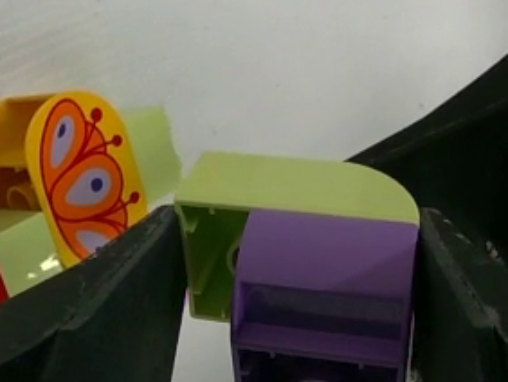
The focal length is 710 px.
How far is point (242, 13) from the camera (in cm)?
33.6
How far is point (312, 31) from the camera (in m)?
0.385
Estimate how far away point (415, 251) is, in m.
0.130
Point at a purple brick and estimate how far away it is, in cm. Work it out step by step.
Position in the image: (323, 292)
Edges: (233, 338), (407, 353)
Size in the image = sqrt((407 - 233)^2 + (353 - 338)^2) = 175 px
True size ≈ 3.1 cm
Depth = focal length * true size / size in the image = 710 * 3.1 / 175 = 12.6 cm
